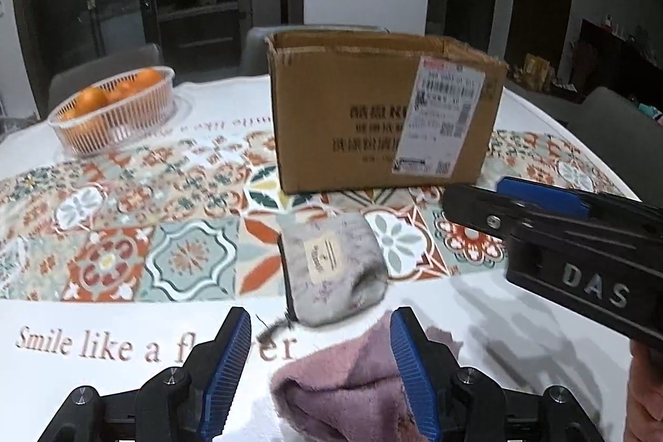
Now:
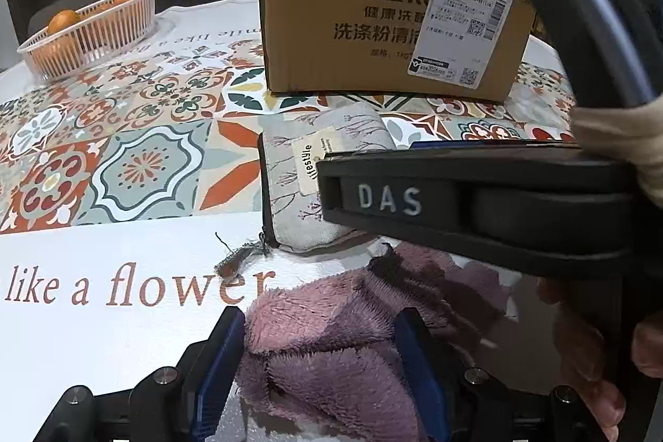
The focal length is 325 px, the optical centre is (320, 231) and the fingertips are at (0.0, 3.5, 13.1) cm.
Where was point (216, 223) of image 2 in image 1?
[253, 305]
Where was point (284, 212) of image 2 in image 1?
[301, 297]
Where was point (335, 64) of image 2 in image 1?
[334, 170]
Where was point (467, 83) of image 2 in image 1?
[442, 173]
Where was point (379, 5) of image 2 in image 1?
[367, 122]
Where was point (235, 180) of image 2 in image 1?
[263, 271]
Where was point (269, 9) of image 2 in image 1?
[281, 129]
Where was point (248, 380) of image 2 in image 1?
[277, 411]
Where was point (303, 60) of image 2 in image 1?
[309, 169]
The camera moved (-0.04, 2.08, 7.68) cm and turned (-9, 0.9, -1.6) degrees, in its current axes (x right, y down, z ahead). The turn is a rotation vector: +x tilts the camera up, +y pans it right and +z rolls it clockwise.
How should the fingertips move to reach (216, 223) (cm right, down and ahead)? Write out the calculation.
In image 1: (253, 305)
Lens distortion: small
Corrected for the turn = (253, 305) rotated by (9, -0.9, 1.6) degrees = (248, 251)
Disparity in x = 248 - 216 = 32 px
Pixels from centre = 248 - 320 = -72 px
Depth = (focal length · move right - pixels from centre · move ahead) / disparity = (325 · (-0.04) - (-72) · 7.68) / 32 = (-13 - (-552.96)) / 32 = 539.96 / 32 = 16.9 cm
Right of the camera ≈ -5.6 cm
Down from the camera ≈ -0.4 cm
From the fingertips = (right, down, depth) - fingertips = (-5.6, -0.4, 16.9) - (0.0, 3.5, 13.1) = (-5.6, -3.9, 3.8) cm
Between the fingers? no
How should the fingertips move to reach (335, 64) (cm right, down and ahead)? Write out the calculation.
In image 1: (334, 170)
Lens distortion: too large to triangulate
Depth by eye ≈ 22.9 cm
Right of the camera ≈ 1.2 cm
Down from the camera ≈ -13.1 cm
From the fingertips = (right, down, depth) - fingertips = (1.2, -13.1, 22.9) - (0.0, 3.5, 13.1) = (1.2, -16.6, 9.8) cm
Between the fingers? no
